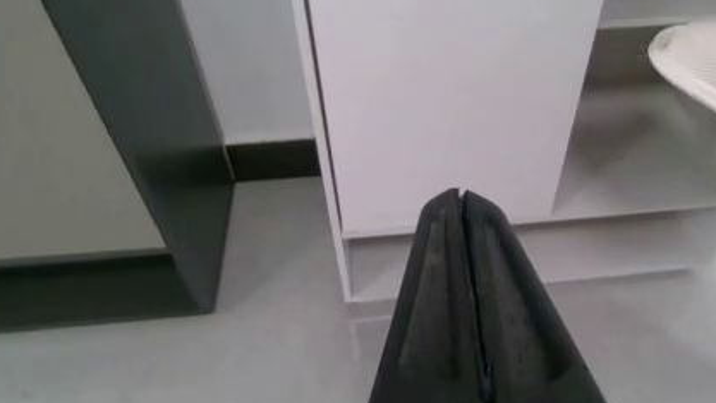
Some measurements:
Depth estimate for the spot at pixel (675, 206), please. (Unit: centimetres) Number only. -> 73
How far back from the lens is the spot at pixel (78, 331), in centimetres? Number only. -> 86
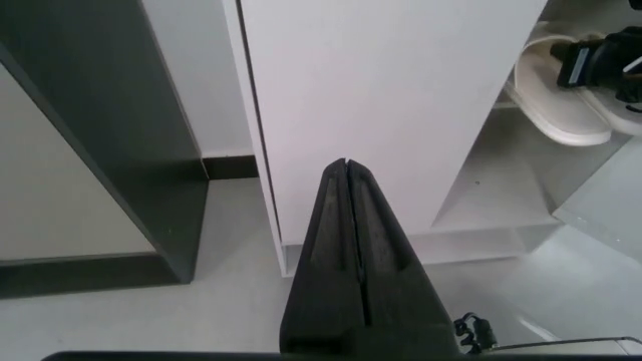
Depth estimate for the slippers at pixel (562, 100), please. (Unit: centimetres) Number only. -> 41
How far back from the lens is the spot at pixel (367, 47), in centimetres? Number only. -> 31
